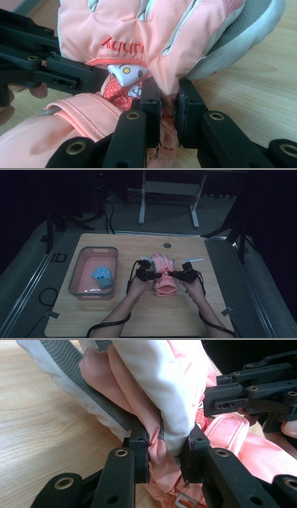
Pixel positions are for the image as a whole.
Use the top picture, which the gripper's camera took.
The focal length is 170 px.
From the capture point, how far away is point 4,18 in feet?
0.407

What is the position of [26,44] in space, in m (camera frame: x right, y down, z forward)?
(-0.088, -0.029, 0.117)

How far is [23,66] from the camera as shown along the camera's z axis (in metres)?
0.107

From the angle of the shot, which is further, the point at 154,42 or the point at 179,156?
the point at 179,156

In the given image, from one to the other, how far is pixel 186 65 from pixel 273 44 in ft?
0.464

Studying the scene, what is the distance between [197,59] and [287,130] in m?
0.112

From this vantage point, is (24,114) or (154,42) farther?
(24,114)

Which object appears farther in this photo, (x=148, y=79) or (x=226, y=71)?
(x=226, y=71)

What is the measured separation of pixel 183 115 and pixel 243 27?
0.168 ft

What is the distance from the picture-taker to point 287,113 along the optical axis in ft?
0.451

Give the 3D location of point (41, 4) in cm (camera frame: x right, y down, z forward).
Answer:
(-16.5, -12.3, 25.1)

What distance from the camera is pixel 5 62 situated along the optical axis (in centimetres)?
10.8

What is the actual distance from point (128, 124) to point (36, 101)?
26.1cm

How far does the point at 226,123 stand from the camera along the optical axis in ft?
0.215

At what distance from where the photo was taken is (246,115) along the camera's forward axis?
0.148 meters

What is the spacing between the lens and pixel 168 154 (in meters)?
0.121

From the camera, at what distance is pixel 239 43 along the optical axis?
80 mm
